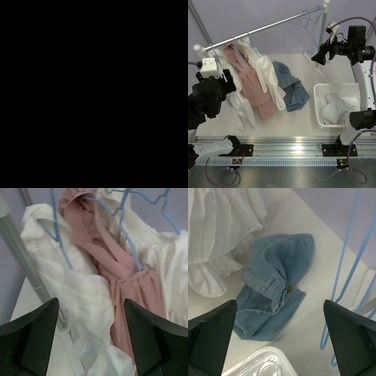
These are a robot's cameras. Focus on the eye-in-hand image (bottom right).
Q1. Looking at the image, is the denim garment at (x=272, y=293) situated on the gripper's left or right?
A1. Left

Q2. Distance from the jaw tips to the denim garment at (x=272, y=293) along the approach axis?
A2. Approximately 6 in

